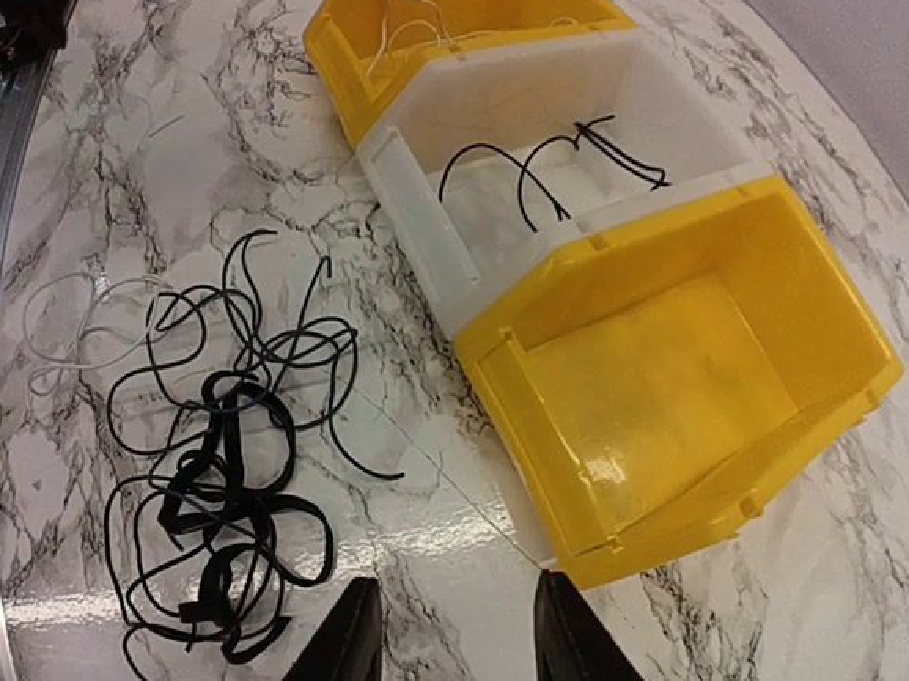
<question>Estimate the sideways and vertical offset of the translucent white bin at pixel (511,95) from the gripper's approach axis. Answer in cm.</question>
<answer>Right 3.1 cm / up 8.0 cm</answer>
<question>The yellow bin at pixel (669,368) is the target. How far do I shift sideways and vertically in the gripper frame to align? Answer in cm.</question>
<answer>Right 11.1 cm / down 4.9 cm</answer>
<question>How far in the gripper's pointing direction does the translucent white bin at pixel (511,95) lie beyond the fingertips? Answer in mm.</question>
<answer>242 mm</answer>
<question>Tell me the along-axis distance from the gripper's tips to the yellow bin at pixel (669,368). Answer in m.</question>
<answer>0.168 m</answer>
